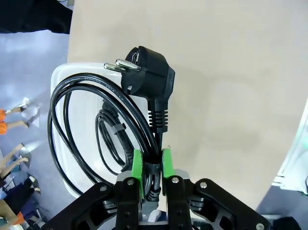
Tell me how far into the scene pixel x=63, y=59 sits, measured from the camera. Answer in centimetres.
About 139.5 centimeters
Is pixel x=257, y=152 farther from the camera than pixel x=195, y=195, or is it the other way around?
Pixel x=257, y=152
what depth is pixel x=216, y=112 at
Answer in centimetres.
About 35.4 centimeters
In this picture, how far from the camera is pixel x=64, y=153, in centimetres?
About 36.7 centimeters
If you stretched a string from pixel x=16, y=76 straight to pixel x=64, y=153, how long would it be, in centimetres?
About 206.9 centimeters
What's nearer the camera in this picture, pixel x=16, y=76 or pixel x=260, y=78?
Pixel x=260, y=78
